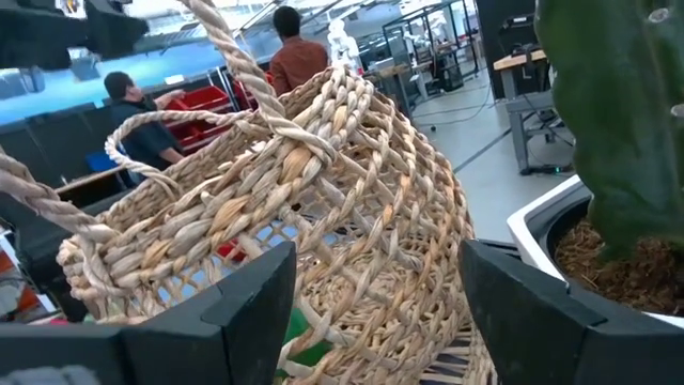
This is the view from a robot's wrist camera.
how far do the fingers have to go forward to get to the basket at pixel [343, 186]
6.9 cm
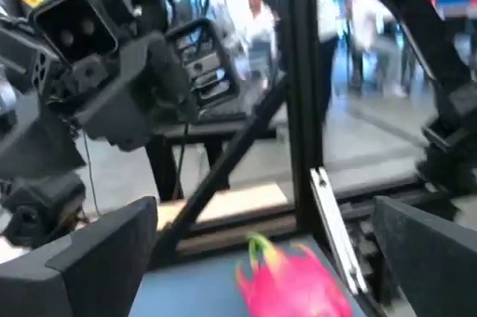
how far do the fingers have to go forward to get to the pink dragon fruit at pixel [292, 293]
10.6 cm
